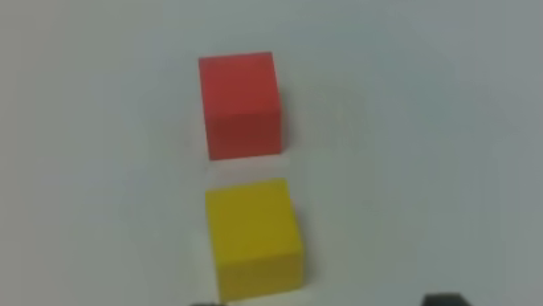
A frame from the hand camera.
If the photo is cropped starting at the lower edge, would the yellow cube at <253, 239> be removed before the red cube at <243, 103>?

yes

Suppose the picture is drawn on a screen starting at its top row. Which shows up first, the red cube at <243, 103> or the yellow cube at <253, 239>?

the red cube

